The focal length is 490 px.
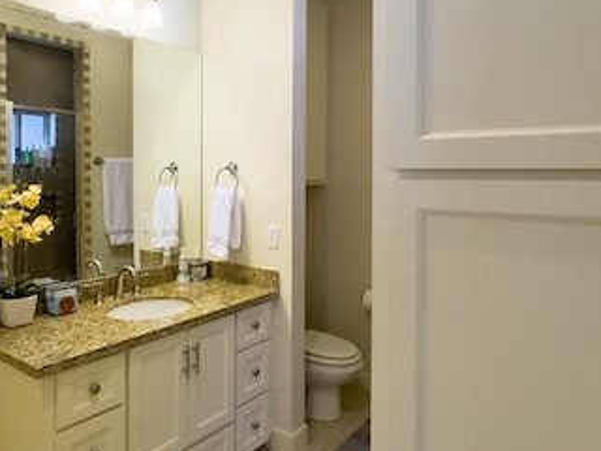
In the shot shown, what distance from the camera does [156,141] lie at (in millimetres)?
2516

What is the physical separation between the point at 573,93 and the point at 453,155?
18 centimetres

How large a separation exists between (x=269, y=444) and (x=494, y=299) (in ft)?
6.92

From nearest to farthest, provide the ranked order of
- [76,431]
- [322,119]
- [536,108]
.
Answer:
[536,108] → [76,431] → [322,119]

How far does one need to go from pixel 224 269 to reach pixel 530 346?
2052mm

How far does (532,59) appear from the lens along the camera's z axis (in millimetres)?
730

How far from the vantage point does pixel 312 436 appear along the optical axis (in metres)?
2.73

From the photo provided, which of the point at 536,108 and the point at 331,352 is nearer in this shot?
the point at 536,108

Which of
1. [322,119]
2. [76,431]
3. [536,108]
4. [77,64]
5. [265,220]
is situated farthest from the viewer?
[322,119]

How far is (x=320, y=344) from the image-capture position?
293cm

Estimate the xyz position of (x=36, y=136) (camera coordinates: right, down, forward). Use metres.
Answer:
(-1.14, -0.39, 1.96)

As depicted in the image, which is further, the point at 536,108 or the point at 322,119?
the point at 322,119

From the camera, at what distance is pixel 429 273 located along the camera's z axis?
0.86 m

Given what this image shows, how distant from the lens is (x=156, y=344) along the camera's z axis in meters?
1.89

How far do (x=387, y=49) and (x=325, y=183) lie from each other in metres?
2.58

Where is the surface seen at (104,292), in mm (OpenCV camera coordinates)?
(-937, 305, 2258)

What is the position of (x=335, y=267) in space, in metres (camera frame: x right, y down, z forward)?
(0.22, 0.27, 3.47)

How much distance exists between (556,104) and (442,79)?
170 millimetres

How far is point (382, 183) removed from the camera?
0.89 m

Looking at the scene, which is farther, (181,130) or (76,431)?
(181,130)

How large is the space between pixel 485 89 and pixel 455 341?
407 mm

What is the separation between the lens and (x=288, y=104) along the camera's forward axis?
2382 mm

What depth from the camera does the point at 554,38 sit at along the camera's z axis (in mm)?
712
